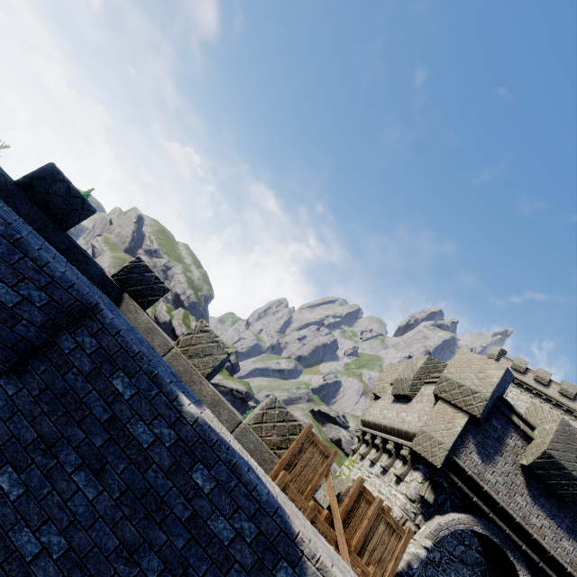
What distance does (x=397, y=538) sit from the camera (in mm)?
7055

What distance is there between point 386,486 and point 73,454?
8.81 m

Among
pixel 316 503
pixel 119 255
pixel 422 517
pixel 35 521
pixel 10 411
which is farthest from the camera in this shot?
pixel 119 255

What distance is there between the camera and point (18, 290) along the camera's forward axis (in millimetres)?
3588

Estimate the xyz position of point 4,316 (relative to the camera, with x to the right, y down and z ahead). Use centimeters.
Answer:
(-351, 35, 357)

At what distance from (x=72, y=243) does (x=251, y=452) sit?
6847 millimetres

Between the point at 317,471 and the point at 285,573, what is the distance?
13.5 feet

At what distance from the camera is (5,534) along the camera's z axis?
3.20 metres

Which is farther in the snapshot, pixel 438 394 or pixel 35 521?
pixel 438 394

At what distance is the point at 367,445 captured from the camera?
38.0ft

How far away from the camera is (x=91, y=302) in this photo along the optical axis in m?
4.08

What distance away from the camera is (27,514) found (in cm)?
328

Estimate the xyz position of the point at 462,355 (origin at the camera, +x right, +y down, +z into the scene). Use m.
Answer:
(5.63, 2.17, 9.30)

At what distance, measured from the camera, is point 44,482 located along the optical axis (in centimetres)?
339

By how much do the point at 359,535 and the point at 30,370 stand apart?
7547mm

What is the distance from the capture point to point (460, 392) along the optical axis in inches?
340

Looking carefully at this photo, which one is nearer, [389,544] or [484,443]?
[389,544]

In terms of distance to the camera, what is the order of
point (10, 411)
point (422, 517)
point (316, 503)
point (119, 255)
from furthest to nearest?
point (119, 255), point (422, 517), point (316, 503), point (10, 411)

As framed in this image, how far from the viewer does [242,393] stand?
201 ft

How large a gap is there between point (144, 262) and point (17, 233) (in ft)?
16.8

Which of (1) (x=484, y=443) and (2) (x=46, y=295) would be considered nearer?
(2) (x=46, y=295)

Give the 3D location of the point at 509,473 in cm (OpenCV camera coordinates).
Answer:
(619, 518, 806)

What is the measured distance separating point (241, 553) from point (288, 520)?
24.8 inches
